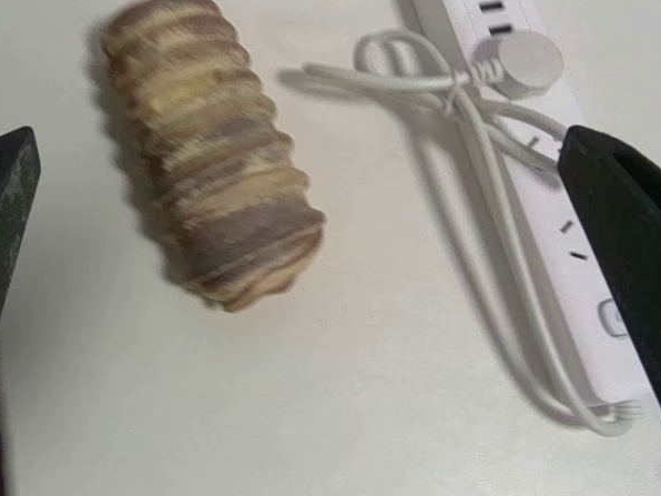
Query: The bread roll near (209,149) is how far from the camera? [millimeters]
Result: Depth: 313mm.
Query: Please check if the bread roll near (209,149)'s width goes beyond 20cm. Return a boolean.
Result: False
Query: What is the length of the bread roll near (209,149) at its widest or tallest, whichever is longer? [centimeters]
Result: Roughly 14.7cm at its longest.
